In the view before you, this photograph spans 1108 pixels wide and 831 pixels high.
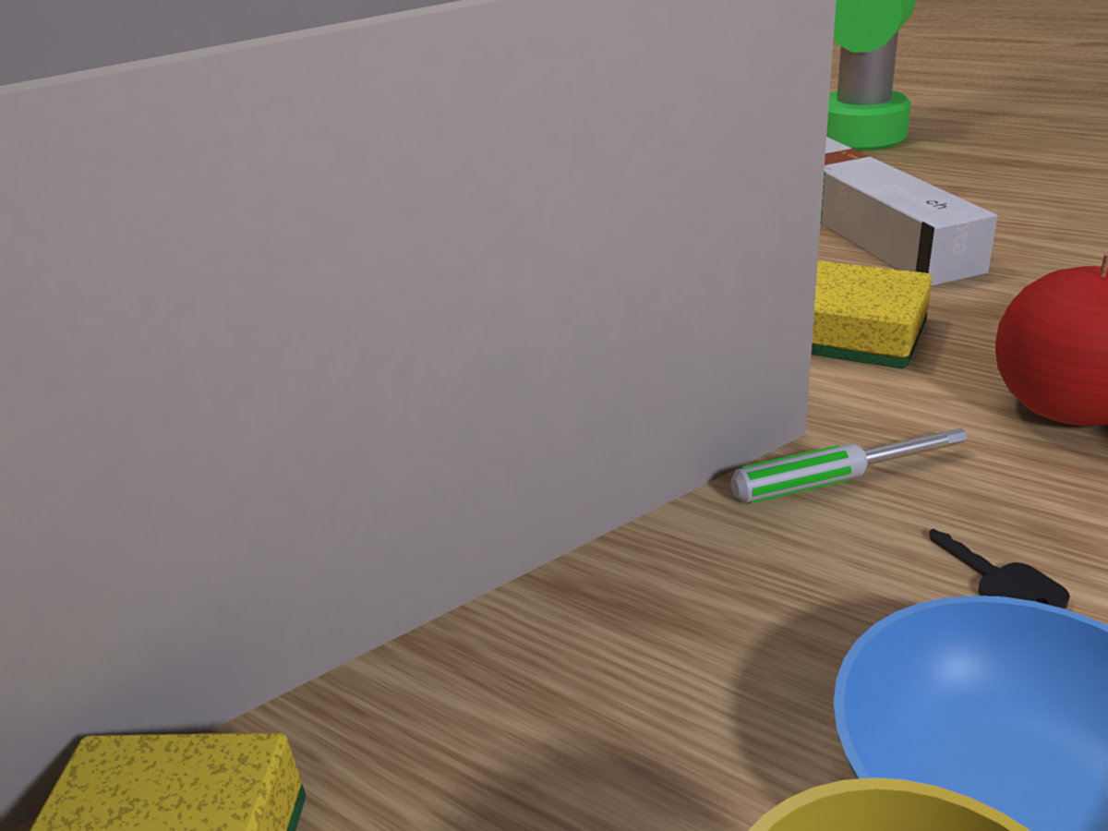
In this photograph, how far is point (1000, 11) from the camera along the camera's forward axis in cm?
126.4

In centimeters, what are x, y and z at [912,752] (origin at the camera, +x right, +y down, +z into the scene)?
(11.4, 10.7, 30.8)

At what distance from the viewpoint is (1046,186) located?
0.725 m

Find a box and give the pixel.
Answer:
[904,217]

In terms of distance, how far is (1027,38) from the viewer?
1.128 meters

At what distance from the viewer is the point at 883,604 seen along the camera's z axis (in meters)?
0.371

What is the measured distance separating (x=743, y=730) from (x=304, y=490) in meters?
0.169

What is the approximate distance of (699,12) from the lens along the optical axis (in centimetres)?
33.5

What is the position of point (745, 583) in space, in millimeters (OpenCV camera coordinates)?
(77, 67, 387)

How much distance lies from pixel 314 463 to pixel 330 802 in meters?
0.111

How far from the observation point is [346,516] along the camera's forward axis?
13.37 inches

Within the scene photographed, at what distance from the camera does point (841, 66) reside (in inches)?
32.42

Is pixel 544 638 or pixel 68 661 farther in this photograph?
pixel 544 638

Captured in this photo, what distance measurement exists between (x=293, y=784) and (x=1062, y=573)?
29.5 cm

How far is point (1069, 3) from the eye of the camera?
1274 millimetres

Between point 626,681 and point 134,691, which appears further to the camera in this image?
point 626,681

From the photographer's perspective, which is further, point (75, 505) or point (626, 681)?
point (626, 681)

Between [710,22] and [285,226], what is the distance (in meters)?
0.167
